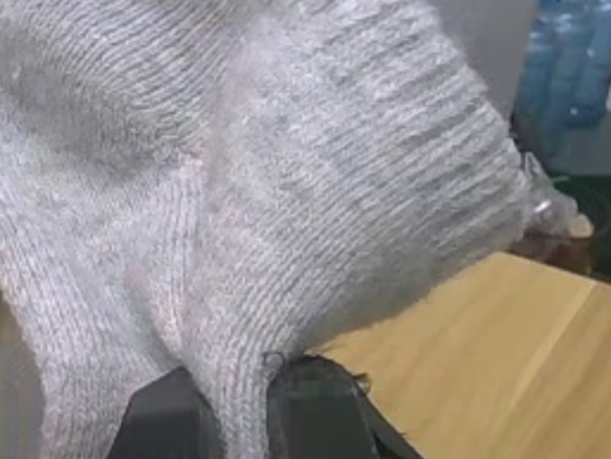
(1) Need depth of the soft light grey ankle sock at pixel (222, 105) from the camera. (Unit: millimeters)
Solution: About 108 mm.
(2) 200 mm — is point (184, 191) closer than that to the camera? Reply YES or NO.
Solution: YES
(3) Point (274, 376) — depth? (Unit: millimeters)
Solution: Close to 87 mm.
(4) For this image, is point (595, 324) less than 400 mm away from the camera? Reply YES or NO.
Solution: NO
(5) Any idea how far the soft light grey ankle sock at pixel (222, 105) is from point (208, 250)? (Unit: millimeters)
Solution: 18 mm or so.
(6) Point (165, 334) is less than 200 mm from camera, true? Reply YES or NO.
Solution: YES
